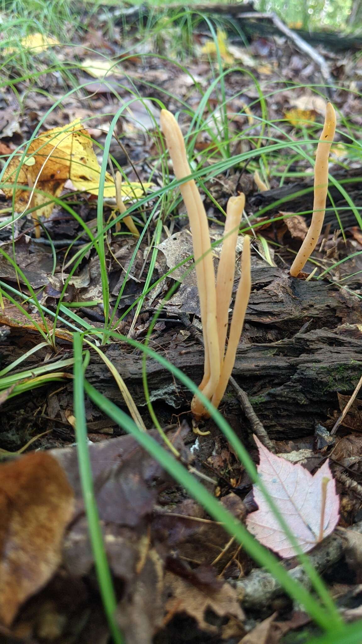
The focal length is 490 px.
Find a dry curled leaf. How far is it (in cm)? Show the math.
Pixel: (293, 504)
Opposite edges: (254, 436), (304, 552)
Span in the image = √((304 − 254)² + (552 − 436)²) = 126 px
Real span ≈ 3.9 cm
Depth = focal length × real span / span in the image = 490 × 3.9 / 126 = 15.2 cm
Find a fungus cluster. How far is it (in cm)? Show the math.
Pixel: (207, 274)
Opposite edges: (165, 109), (217, 406)
Span in the image = √((217 − 165)² + (406 − 109)²) = 302 px
Real span ≈ 9.0 cm
Depth = focal length × real span / span in the image = 490 × 9.0 / 302 = 14.6 cm
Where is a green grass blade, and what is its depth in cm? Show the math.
Pixel: (216, 510)
Opposite edges: (84, 382), (339, 628)
Span in the image = √((339 − 84)² + (628 − 382)²) = 354 px
Real span ≈ 7.3 cm
Depth = focal length × real span / span in the image = 490 × 7.3 / 354 = 10.1 cm
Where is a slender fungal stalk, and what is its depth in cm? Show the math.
Pixel: (199, 253)
Opposite edges: (165, 109), (201, 413)
Span in the image = √((201 − 165)² + (413 − 109)²) = 306 px
Real span ≈ 9.1 cm
Depth = focal length × real span / span in the image = 490 × 9.1 / 306 = 14.6 cm
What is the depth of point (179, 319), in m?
0.209
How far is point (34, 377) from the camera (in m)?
0.167
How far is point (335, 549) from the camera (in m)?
0.144
